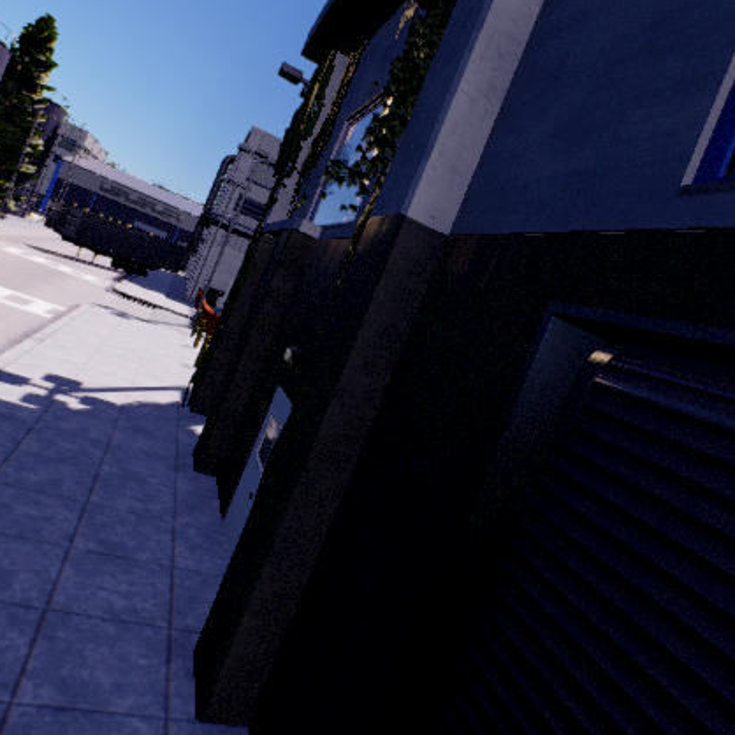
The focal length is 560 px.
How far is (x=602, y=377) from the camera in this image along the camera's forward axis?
321cm

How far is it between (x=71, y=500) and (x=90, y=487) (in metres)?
0.56

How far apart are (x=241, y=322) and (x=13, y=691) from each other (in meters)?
10.4

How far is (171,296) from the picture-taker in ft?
139

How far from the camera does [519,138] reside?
14.6 feet

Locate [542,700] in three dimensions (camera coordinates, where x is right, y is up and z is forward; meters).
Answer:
(0.88, -1.65, 2.90)

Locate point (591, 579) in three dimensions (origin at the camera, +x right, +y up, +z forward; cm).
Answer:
(112, -104, 285)

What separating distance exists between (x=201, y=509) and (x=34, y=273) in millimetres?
24174

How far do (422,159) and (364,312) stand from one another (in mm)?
1469

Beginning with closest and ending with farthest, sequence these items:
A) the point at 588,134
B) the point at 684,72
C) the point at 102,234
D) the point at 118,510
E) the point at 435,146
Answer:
the point at 684,72 → the point at 588,134 → the point at 435,146 → the point at 118,510 → the point at 102,234

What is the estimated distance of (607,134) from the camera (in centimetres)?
342

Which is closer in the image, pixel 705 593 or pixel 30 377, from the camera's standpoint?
pixel 705 593

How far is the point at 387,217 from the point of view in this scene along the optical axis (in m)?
5.24

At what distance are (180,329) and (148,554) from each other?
2198 centimetres

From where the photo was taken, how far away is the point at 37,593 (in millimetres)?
6163

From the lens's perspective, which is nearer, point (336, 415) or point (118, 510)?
point (336, 415)

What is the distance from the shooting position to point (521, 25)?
4.88 meters

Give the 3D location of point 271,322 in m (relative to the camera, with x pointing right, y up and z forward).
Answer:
(-1.82, 0.90, 10.79)

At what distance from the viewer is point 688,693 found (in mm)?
2275

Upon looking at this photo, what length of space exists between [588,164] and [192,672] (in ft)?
19.4

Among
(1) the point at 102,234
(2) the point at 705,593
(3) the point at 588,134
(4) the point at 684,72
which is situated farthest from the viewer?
(1) the point at 102,234

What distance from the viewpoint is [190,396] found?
590 inches

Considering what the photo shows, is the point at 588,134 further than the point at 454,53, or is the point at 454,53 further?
the point at 454,53
